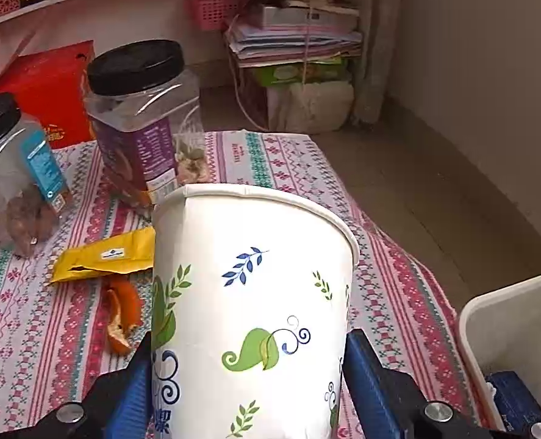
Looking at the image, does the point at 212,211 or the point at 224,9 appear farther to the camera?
the point at 224,9

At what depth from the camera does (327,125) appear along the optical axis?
3.210ft

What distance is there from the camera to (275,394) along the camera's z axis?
0.08m

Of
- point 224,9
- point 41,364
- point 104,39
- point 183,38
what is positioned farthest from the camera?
point 183,38

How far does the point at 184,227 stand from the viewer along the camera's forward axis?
0.10 meters

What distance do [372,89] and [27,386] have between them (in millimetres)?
964

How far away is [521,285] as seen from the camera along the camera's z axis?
1.050ft

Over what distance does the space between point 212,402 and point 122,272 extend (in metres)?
0.25

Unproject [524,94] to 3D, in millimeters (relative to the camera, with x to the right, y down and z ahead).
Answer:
(503, -255, 589)

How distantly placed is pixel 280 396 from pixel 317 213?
5.0 centimetres

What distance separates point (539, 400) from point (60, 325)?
0.59 m

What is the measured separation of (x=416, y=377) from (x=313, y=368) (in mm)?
215

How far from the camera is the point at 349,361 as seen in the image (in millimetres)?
103

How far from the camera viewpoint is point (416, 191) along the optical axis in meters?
0.84

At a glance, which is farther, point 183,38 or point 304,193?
point 183,38

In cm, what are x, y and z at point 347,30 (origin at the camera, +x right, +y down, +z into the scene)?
(19.8, -48.1, 85.3)

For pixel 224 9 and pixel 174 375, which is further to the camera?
pixel 224 9

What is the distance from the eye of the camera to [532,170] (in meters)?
0.61

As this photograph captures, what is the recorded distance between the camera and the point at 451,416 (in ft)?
0.23

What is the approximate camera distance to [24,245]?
0.34 meters

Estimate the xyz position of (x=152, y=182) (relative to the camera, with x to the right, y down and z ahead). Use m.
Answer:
(-0.114, -0.038, 0.353)

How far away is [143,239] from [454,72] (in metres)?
0.79

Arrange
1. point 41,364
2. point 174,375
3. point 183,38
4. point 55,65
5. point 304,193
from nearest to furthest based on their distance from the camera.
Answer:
point 174,375, point 41,364, point 304,193, point 55,65, point 183,38
